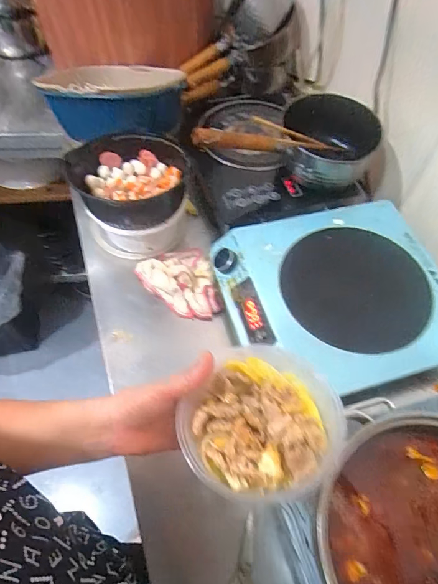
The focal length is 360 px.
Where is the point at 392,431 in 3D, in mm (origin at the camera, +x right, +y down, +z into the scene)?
(197, 163, 366)

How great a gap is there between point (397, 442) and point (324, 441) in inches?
5.34

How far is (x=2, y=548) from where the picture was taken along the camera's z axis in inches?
7.95

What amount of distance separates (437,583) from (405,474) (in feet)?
0.326

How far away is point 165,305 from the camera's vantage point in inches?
24.49

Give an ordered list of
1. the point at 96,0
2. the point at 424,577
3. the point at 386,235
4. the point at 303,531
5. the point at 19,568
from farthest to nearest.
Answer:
the point at 96,0 → the point at 386,235 → the point at 303,531 → the point at 424,577 → the point at 19,568

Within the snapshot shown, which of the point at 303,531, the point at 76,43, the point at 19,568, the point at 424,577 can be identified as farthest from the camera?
the point at 76,43

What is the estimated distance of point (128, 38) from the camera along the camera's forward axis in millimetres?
970

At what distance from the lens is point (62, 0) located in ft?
2.952

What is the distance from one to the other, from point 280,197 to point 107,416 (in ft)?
1.719

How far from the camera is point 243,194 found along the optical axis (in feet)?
2.284

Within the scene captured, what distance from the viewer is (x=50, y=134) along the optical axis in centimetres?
91.4

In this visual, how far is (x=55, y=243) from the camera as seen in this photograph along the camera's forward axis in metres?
1.315

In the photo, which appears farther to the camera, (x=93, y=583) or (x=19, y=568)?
(x=93, y=583)

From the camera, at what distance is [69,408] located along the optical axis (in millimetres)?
317

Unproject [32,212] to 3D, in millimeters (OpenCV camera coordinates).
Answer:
(-582, -218, 1239)

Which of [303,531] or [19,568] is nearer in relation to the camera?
[19,568]

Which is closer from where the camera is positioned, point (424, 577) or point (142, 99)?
point (424, 577)

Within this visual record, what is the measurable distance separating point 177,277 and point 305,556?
17.38 inches

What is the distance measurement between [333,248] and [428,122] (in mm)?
281

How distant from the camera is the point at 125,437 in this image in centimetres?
30.6

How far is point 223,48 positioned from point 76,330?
40.60 inches

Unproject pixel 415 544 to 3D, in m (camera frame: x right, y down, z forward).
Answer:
(0.194, 0.251, 0.297)
